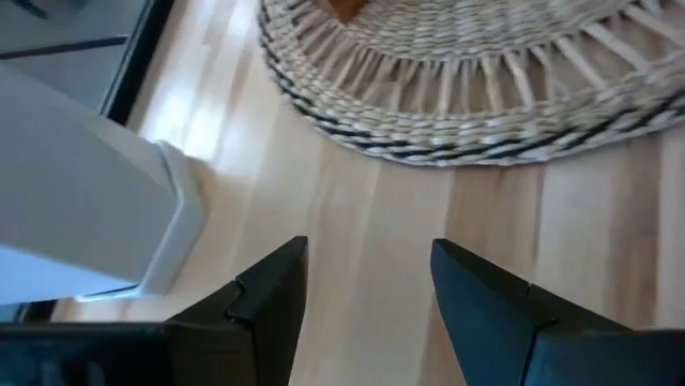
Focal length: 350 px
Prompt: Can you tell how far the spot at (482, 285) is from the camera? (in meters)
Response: 0.076

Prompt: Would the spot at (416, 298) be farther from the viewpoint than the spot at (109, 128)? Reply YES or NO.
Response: NO

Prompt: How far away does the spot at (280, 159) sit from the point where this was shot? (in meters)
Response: 0.243

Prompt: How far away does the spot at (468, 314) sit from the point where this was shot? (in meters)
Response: 0.082

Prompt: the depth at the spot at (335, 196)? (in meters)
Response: 0.215

